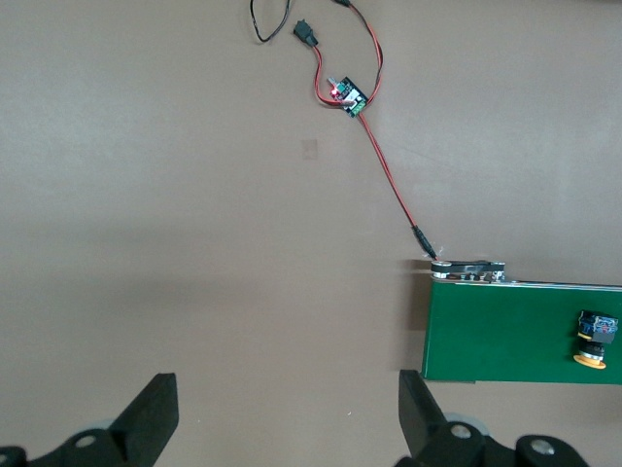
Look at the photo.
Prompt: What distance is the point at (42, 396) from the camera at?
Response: About 59.8 cm

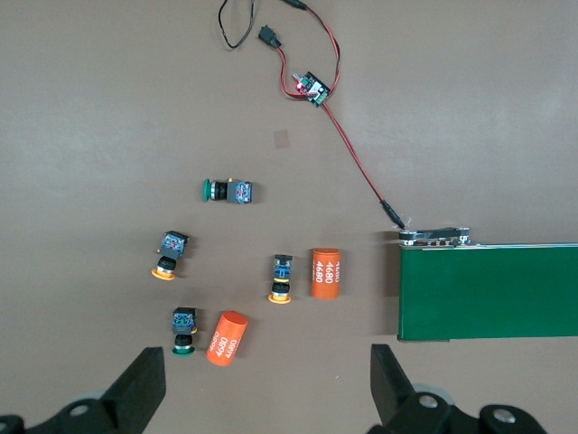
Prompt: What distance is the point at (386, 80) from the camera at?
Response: About 57.5 cm

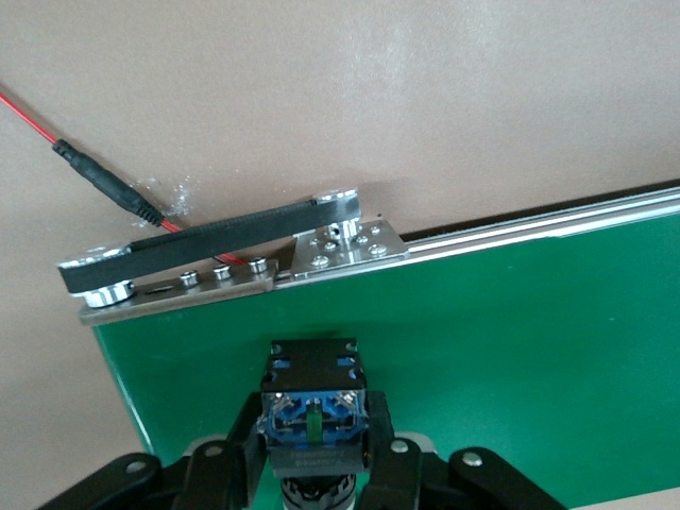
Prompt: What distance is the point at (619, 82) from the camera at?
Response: About 21.6 cm

